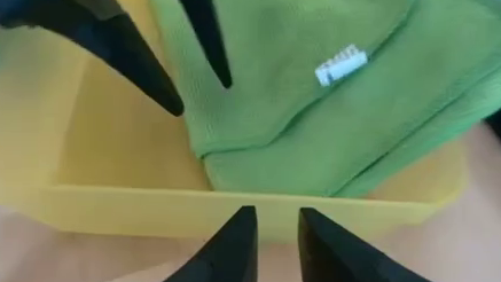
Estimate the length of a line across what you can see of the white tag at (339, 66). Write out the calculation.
Physical span ~ 2.3 cm
Edges: (319, 80), (362, 51)
Apparent span = sqrt((362 - 319)**2 + (80 - 51)**2) = 52 px
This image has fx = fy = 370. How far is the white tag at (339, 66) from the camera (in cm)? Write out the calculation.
Depth = focal length * physical span / apparent span = 370 * 2.3 / 52 = 16.4 cm
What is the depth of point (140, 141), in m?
0.208
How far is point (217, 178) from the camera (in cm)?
18.8
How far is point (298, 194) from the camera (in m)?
0.170
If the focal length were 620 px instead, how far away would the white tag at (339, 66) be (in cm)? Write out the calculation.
Depth = focal length * physical span / apparent span = 620 * 2.3 / 52 = 27.4 cm
